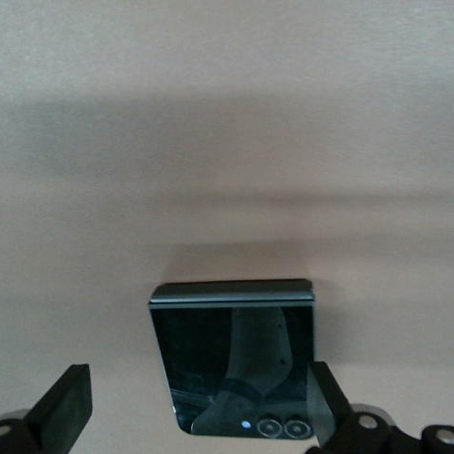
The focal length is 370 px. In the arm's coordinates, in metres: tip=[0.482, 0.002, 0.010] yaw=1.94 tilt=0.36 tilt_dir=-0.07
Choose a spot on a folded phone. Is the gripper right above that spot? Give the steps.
Folded phone: at (235, 364)
Where the gripper would land: (203, 361)
Error right in the image ≈ 0.015 m
Error up in the image ≈ 0.000 m
Image right, in the arm's axes = (cos(yaw), sin(yaw)) = (cos(1.94), sin(1.94)) = (-0.361, 0.933)
Image up, in the arm's axes = (-sin(yaw), cos(yaw)) = (-0.933, -0.361)
Move = error right * image right + error up * image up = 0.015 * (-0.361, 0.933) + 0.000 * (-0.933, -0.361) = (-0.005, 0.014) m
New position = tip + move = (0.482, 0.002) + (-0.005, 0.014) = (0.477, 0.016) m
Length of the move = sqrt((-0.005)^2 + 0.014^2) = 0.015 m
Lined up (within 0.02 m)? 0.015 < 0.02, so yes
